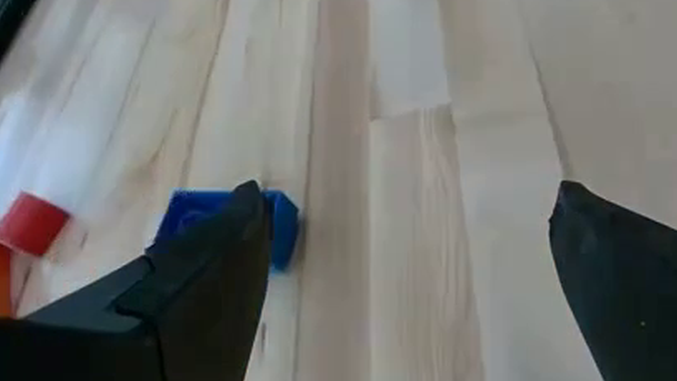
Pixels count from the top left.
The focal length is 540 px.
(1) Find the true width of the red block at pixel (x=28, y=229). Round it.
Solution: 3 cm
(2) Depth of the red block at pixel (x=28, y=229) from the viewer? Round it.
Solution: 31 cm
